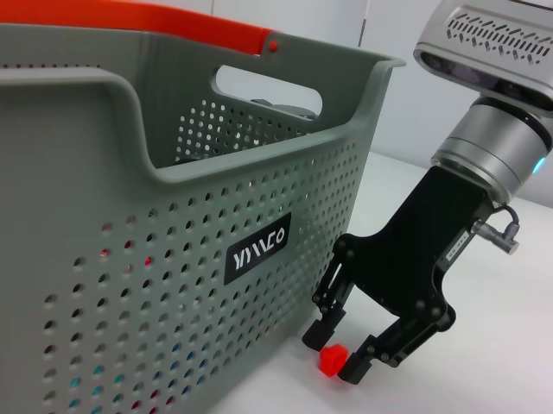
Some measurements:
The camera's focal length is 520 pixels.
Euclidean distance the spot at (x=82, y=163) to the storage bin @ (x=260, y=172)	9.7 centimetres
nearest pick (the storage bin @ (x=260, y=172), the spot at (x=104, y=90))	the spot at (x=104, y=90)
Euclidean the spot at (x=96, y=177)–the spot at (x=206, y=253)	7.6 centimetres
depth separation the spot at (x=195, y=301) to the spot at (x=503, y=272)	30.1 centimetres
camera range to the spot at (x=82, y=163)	15.9 centimetres
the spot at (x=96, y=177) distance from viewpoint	16.6 centimetres
